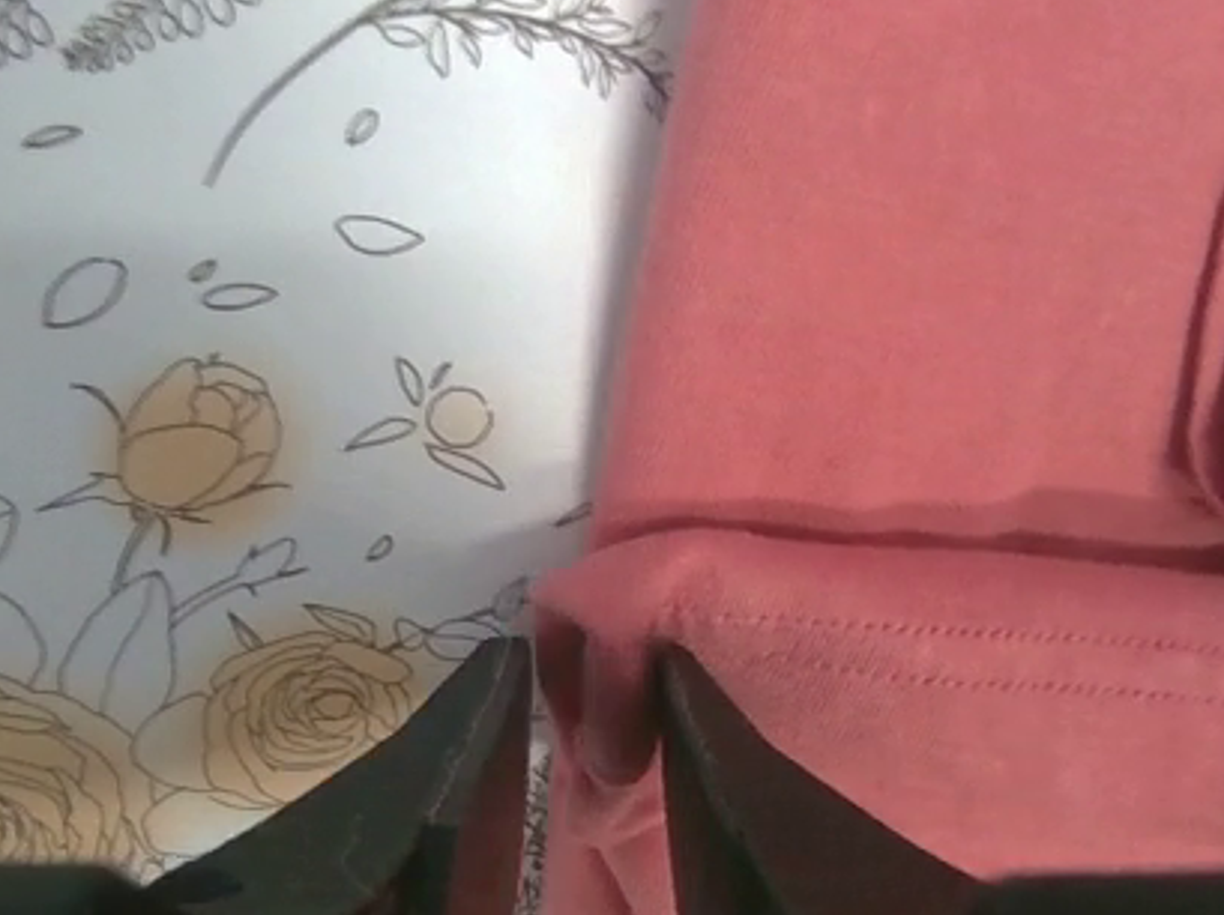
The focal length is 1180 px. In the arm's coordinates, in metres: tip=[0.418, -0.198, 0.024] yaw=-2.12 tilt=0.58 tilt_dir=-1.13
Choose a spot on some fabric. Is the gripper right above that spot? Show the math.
Fabric: at (1087, 453)
Where the gripper would land: (585, 673)
Error right in the image ≈ 0.065 m
Error up in the image ≈ 0.026 m
Image right, in the arm's axes = (cos(yaw), sin(yaw)) = (cos(-2.12), sin(-2.12)) = (-0.522, -0.853)
Image up, in the arm's axes = (-sin(yaw), cos(yaw)) = (0.853, -0.522)
Move = error right · image right + error up · image up = 0.065 · (-0.522, -0.853) + 0.026 · (0.853, -0.522) = (-0.012, -0.069) m
Target = tip + move = (0.418, -0.198) + (-0.012, -0.069) = (0.406, -0.267) m
Length of the move = √((-0.012)² + (-0.069)²) = 0.070 m
Lined up (within 0.02 m)? 0.070 ≥ 0.02, so no
